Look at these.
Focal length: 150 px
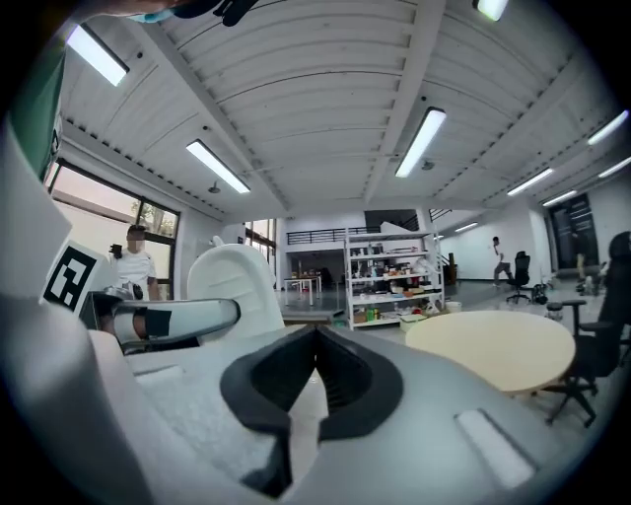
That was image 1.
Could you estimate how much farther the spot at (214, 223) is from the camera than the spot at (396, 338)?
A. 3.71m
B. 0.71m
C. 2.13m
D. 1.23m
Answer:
D
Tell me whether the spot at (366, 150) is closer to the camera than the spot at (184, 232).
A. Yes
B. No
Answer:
A
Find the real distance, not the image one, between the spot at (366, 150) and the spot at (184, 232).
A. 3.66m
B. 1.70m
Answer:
A
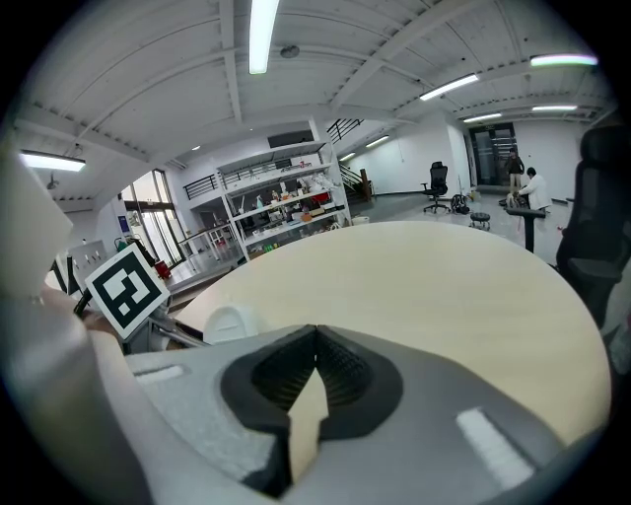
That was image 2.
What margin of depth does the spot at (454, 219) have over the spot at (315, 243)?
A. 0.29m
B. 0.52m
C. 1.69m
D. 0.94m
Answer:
C
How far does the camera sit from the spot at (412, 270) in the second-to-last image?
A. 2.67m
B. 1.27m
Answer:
A
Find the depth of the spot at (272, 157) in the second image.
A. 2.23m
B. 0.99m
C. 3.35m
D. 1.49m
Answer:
A
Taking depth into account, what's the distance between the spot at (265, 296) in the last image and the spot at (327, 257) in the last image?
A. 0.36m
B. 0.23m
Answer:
B
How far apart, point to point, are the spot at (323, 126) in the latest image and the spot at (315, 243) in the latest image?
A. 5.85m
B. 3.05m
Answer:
B
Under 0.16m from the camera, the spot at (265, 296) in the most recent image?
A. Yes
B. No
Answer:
B
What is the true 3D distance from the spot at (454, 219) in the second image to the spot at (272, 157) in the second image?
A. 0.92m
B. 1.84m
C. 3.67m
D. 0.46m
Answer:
C
